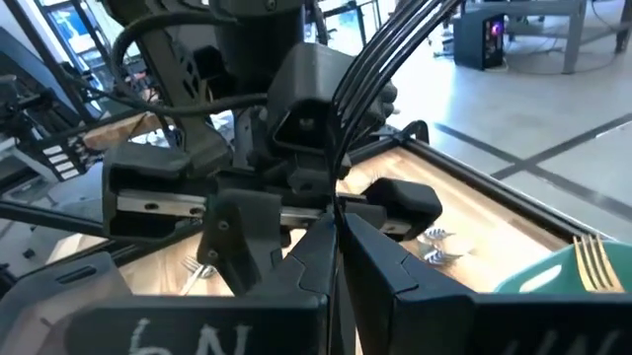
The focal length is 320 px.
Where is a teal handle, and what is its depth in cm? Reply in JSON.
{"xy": [512, 284], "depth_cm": 27.7}
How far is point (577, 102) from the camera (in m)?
2.301
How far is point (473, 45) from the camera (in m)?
3.269
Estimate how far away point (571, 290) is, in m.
0.296
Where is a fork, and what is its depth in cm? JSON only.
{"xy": [599, 280], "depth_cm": 27.3}
